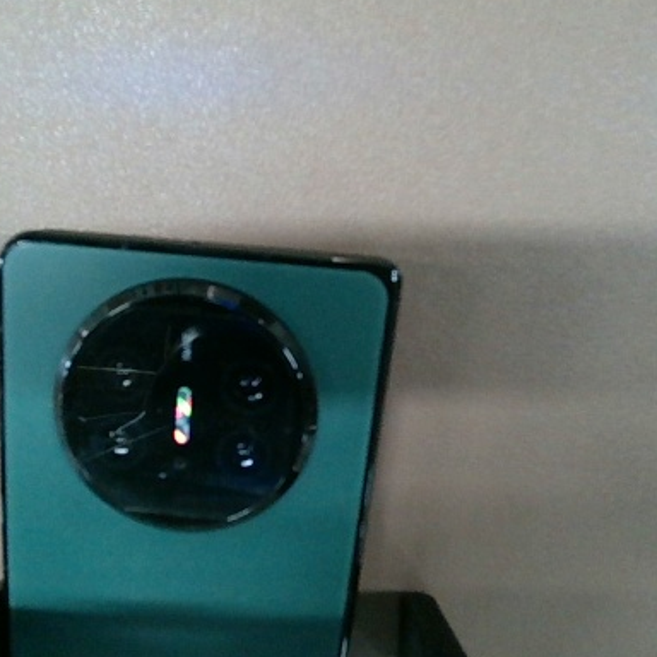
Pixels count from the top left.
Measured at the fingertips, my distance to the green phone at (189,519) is 5.1 cm.
